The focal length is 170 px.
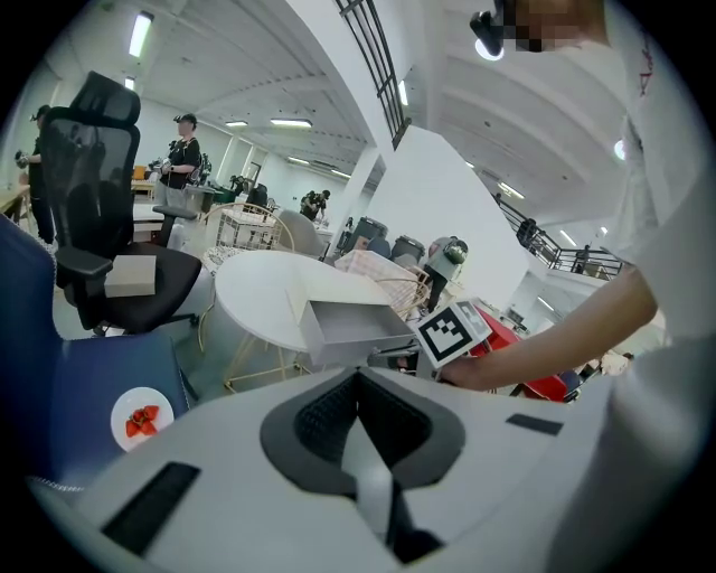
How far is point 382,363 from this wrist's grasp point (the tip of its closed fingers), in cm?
18.0

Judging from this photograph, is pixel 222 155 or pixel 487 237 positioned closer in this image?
pixel 487 237

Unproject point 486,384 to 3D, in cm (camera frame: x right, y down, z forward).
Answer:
(17.4, 13.3, 17.8)

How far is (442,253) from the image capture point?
8.424 feet

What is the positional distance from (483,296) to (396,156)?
380.7 centimetres

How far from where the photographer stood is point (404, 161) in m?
3.302

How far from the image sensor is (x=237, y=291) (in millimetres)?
326

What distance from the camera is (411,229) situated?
11.631 ft

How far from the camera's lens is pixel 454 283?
3286 mm

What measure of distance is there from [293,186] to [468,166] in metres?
5.806

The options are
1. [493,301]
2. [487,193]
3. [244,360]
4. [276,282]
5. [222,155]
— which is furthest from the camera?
[222,155]

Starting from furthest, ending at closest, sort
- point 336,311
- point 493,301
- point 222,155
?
point 222,155 > point 493,301 > point 336,311

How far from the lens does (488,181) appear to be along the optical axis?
5337 mm

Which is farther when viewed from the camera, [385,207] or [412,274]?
[385,207]

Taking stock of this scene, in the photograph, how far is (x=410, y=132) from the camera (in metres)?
3.099

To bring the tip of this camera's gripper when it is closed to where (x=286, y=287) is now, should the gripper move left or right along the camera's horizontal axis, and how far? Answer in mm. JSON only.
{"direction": "left", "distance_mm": 198}

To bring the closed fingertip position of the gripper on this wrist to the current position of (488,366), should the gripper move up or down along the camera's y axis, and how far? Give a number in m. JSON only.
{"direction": "down", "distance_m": 0.054}

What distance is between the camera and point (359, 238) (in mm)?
3095

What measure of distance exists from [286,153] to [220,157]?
2.325 metres

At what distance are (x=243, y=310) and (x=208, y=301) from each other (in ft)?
3.759

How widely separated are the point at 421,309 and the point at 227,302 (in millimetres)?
2036

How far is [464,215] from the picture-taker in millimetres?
3131

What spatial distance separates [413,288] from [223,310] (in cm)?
146.3

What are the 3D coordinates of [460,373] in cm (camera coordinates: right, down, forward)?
(13.8, 11.7, 19.3)

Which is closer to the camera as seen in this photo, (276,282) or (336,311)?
(336,311)

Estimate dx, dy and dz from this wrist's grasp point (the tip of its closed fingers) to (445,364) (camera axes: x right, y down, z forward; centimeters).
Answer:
(10.8, 4.9, 8.6)

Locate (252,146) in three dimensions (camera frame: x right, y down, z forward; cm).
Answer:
(-387.1, -517.8, 455.5)
